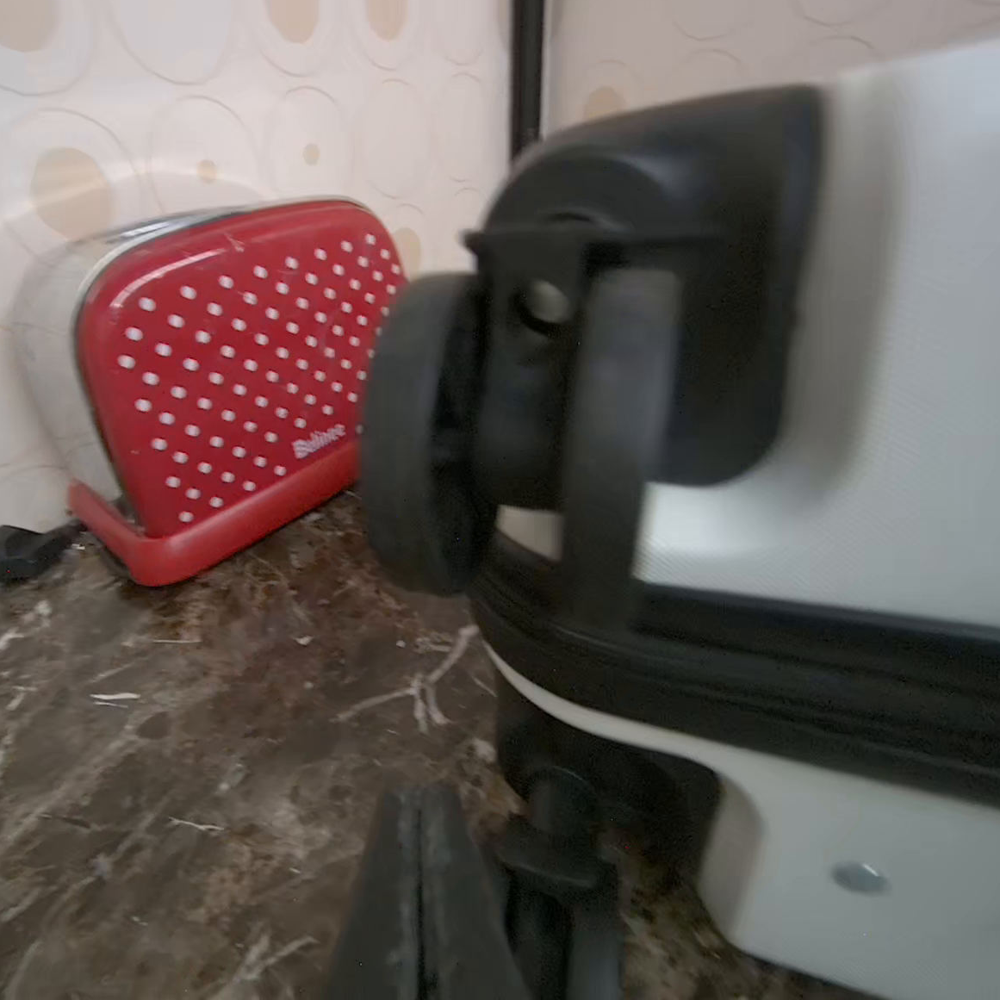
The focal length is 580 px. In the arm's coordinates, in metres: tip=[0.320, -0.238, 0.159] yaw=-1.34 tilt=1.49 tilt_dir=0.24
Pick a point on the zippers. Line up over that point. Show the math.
Zippers: pixel (850, 684)
Going straight down, the gripper lands at: (418, 809)
Gap right in the image ≈ 0.085 m
Gap up in the image ≈ 0.023 m
Image right, in the arm's axes = (cos(yaw), sin(yaw)) = (cos(-1.34), sin(-1.34)) = (0.229, -0.973)
Image up, in the arm's axes = (-sin(yaw), cos(yaw)) = (0.973, 0.229)
Move = gap right * image right + gap up * image up = 0.085 * (0.229, -0.973) + 0.023 * (0.973, 0.229) = (0.042, -0.077) m
New position = tip + move = (0.320, -0.238) + (0.042, -0.077) = (0.362, -0.315) m
Distance to move = sqrt(0.042^2 + (-0.077)^2) = 0.088 m
Lined up already (within 0.02 m)? 0.088 >= 0.02, so no
